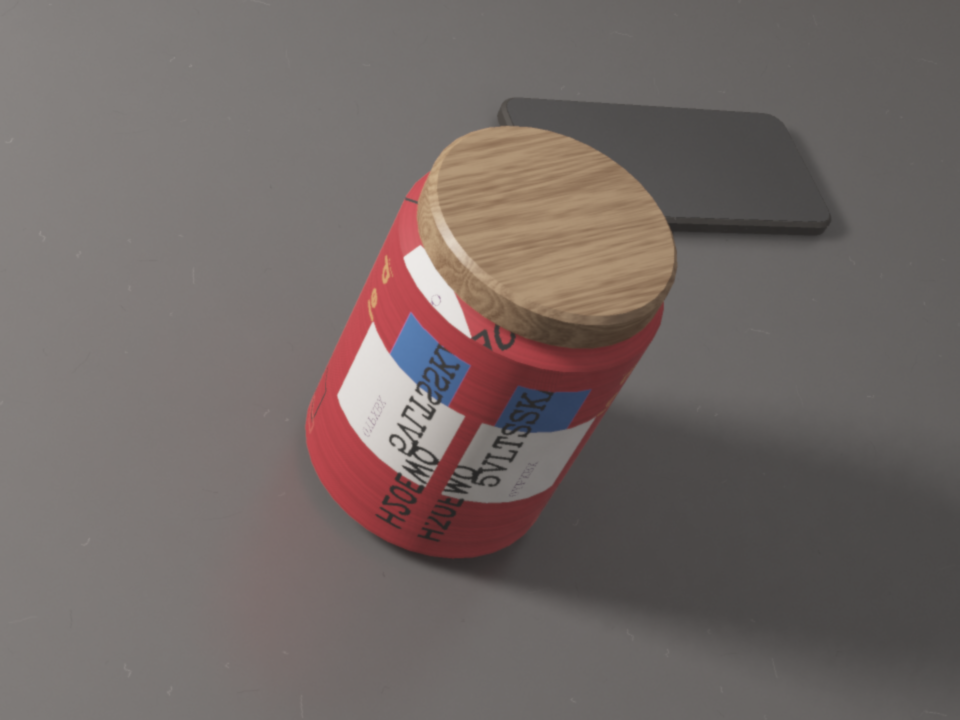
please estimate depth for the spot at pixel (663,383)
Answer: 29.7 inches.
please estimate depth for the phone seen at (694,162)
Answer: 32.9 inches.
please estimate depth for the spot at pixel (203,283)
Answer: 27.6 inches.
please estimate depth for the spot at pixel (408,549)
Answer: 25.5 inches.
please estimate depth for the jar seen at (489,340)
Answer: 22.7 inches.
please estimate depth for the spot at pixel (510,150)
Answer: 23.9 inches.
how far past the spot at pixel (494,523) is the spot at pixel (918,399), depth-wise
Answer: 6.2 inches.
